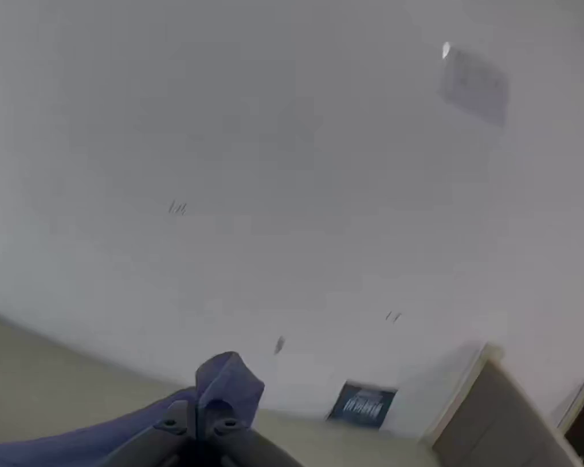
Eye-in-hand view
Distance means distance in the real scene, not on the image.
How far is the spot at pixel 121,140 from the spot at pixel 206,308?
Somewhere around 47.9 cm.
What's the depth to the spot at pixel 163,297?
Estimated at 78.1 cm.
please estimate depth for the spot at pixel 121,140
Roughly 70.2 cm.
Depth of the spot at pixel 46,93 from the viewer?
Its depth is about 65.3 cm.
